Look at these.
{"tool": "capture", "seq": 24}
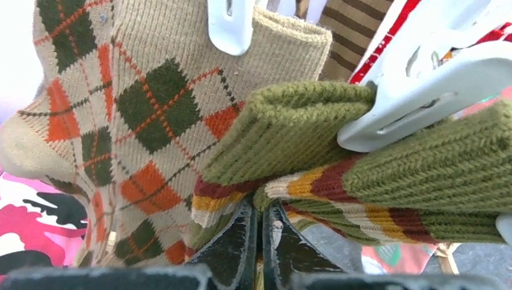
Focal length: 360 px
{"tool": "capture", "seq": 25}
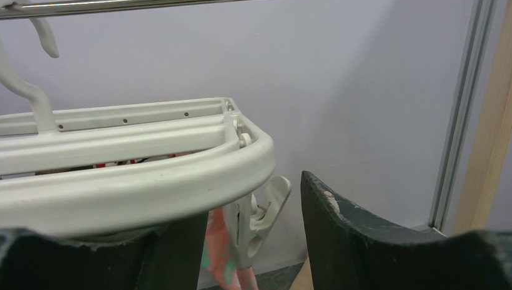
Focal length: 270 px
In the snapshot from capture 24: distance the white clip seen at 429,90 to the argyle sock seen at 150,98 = 9 cm
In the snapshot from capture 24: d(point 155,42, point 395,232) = 9 cm
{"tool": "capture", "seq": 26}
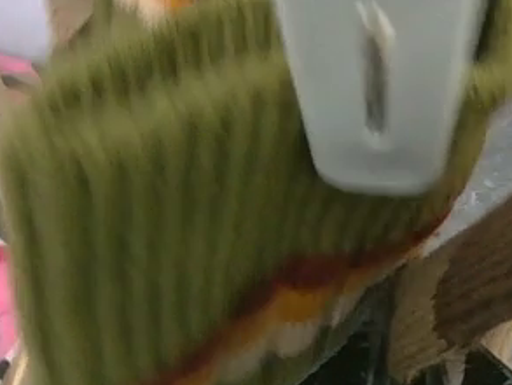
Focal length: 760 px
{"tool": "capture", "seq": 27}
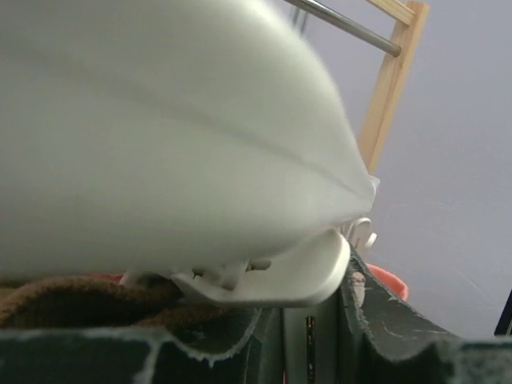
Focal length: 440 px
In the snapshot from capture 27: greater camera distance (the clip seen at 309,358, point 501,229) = point 501,229
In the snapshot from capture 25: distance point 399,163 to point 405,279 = 72 cm
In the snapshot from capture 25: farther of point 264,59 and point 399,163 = point 399,163
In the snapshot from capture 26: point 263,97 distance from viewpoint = 8 cm
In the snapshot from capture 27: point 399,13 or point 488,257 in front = point 399,13
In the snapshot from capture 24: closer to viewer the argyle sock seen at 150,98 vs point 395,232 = point 395,232
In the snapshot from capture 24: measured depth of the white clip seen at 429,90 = 8 cm
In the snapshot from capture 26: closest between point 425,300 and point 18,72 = point 425,300
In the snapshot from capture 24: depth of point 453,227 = 9 cm
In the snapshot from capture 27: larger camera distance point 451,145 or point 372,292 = point 451,145
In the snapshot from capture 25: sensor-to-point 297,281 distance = 59 cm
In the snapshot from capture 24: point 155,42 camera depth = 11 cm
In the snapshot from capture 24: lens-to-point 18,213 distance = 42 cm
